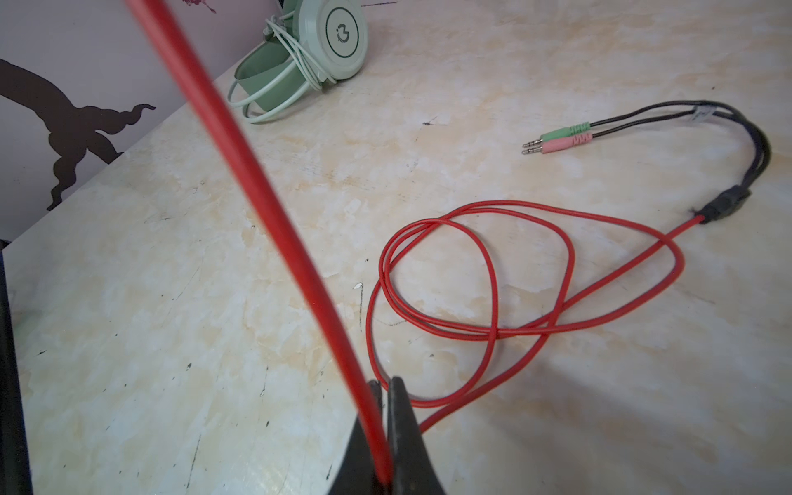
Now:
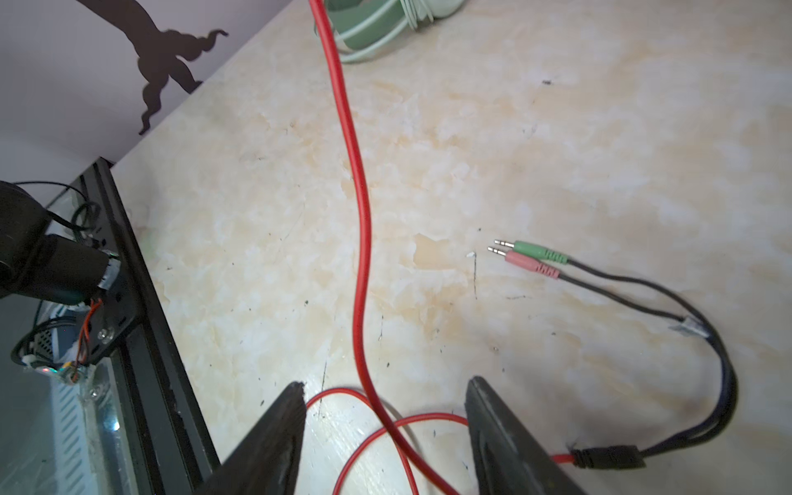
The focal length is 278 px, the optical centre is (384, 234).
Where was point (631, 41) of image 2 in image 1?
[489, 86]
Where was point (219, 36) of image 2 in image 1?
[145, 110]
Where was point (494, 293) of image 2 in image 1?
[378, 322]
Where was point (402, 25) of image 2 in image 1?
[304, 87]
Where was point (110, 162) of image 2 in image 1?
[6, 242]
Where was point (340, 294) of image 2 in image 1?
[226, 350]
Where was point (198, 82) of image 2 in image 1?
[119, 153]
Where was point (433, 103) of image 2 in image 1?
[332, 150]
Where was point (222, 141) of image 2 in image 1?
[130, 206]
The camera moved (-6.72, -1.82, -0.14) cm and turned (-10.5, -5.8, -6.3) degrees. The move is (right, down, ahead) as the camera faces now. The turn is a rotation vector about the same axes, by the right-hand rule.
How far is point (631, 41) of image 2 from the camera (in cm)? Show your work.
In image 1: (489, 86)
Lens distortion: small, but non-square pixels can throw off triangulation
Depth by eye ≈ 25.3 cm
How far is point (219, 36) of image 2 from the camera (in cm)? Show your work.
In image 1: (145, 110)
Lens distortion: small, but non-square pixels can throw off triangulation
Depth by eye ≈ 55.6 cm
